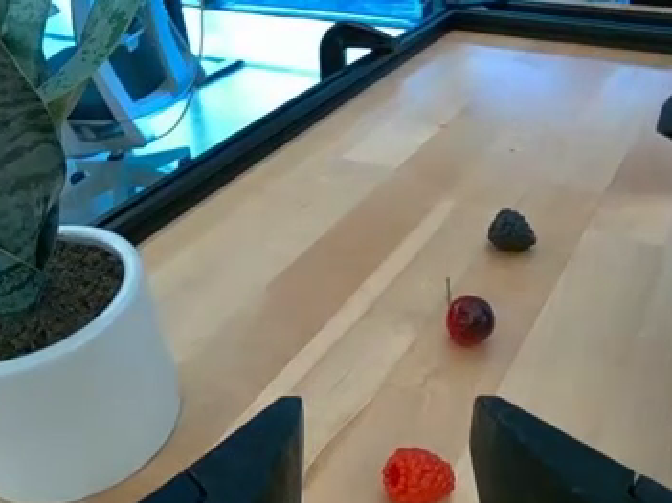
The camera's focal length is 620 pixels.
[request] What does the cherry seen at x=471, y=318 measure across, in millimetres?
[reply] 23 mm, roughly.
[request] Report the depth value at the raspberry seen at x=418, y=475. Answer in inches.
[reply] The raspberry seen at x=418, y=475 sits about 9.0 in away.
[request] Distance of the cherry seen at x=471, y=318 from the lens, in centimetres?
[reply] Depth: 29.6 cm.
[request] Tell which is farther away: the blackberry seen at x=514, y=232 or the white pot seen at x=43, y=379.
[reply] I think the blackberry.
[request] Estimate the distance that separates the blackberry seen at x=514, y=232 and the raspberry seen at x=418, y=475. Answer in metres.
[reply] Straight line: 0.179 m.
